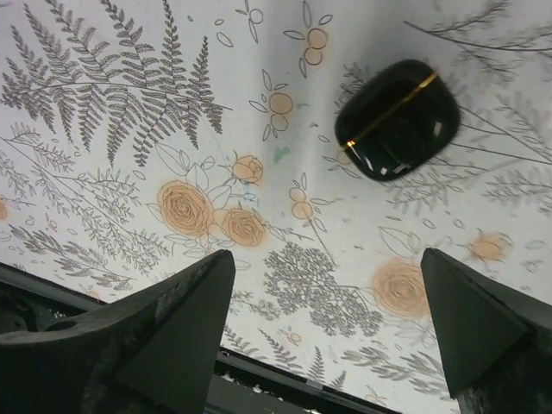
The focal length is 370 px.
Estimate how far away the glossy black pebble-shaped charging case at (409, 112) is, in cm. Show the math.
Real size ≈ 5.2 cm
Endpoints: (350, 159), (445, 84)
Size in pixels = √((445 − 350)² + (159 − 84)²) = 121 px
Depth = focal length × real size ÷ size in pixels = 370 × 5.2 ÷ 121 = 15.9 cm
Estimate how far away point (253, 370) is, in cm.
29.7
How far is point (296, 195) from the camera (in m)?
0.214
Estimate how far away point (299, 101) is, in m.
0.189
